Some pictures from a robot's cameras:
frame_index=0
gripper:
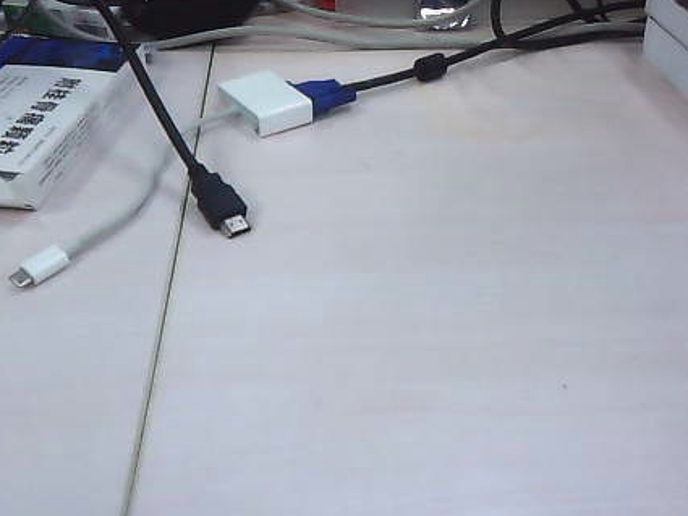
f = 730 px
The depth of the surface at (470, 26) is 597mm.
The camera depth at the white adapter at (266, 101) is 458mm.
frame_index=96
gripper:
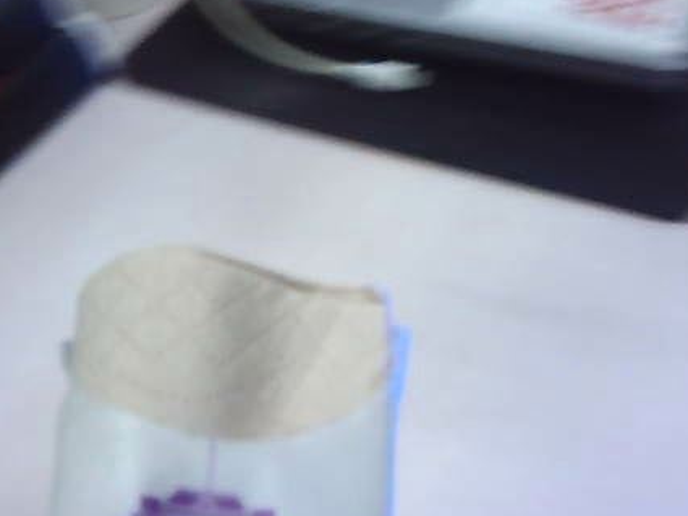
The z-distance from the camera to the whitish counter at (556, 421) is 213mm.
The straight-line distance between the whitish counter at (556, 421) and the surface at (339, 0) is 203mm.
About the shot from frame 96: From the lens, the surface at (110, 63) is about 345mm away.
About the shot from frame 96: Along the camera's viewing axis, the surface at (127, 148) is 307mm out.
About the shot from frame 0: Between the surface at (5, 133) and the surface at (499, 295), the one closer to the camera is the surface at (499, 295).
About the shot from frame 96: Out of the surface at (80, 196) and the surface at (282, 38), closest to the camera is the surface at (80, 196).
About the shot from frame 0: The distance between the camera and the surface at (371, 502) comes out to 243mm.
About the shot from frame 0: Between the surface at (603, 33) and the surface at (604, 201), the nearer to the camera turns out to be the surface at (604, 201).
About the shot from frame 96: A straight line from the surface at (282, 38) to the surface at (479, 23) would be 90mm long.
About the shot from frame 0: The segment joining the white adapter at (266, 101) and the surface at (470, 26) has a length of 221mm.
